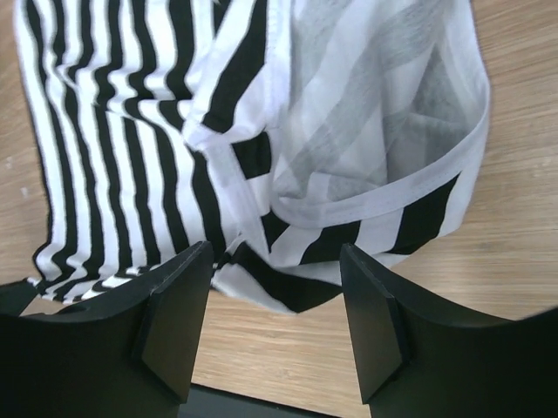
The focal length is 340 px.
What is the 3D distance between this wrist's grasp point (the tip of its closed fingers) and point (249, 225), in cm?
2.1

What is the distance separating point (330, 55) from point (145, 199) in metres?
0.208

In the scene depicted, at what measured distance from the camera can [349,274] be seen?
130 millimetres

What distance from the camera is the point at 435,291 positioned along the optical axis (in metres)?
0.190

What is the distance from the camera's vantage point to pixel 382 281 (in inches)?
3.83

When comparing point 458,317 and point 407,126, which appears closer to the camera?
point 458,317

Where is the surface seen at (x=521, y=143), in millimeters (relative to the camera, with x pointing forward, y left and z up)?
(154, -110, 30)

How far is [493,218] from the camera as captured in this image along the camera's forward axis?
166 millimetres

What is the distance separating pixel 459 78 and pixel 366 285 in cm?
11.5

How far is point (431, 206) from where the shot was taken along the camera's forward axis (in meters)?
0.163

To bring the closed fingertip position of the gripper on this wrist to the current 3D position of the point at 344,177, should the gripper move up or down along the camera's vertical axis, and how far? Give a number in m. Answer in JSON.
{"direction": "up", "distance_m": 0.035}

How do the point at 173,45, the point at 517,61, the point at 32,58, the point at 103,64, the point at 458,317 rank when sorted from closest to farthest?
the point at 458,317 < the point at 517,61 < the point at 173,45 < the point at 103,64 < the point at 32,58

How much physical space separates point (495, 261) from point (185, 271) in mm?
153

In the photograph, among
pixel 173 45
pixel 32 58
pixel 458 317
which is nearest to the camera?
pixel 458 317

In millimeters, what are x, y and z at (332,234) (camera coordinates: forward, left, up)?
(176, -27, -13)

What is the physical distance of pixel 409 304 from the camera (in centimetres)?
8.0

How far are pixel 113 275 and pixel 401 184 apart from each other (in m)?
0.297

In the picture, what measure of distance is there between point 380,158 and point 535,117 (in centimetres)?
6.8

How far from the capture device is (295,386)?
263 mm

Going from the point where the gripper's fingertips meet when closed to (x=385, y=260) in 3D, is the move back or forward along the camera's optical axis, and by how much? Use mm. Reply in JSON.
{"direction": "forward", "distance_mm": 30}

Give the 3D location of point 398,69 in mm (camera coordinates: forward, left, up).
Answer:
(158, -55, 65)

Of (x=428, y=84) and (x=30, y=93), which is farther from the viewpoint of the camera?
(x=30, y=93)

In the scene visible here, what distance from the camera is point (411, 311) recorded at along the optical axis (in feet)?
0.240

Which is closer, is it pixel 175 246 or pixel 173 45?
pixel 173 45

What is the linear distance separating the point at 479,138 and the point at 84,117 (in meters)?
0.324

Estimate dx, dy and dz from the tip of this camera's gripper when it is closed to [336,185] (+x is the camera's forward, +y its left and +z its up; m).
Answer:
(0.037, -0.033, 0.031)

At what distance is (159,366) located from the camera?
0.087m
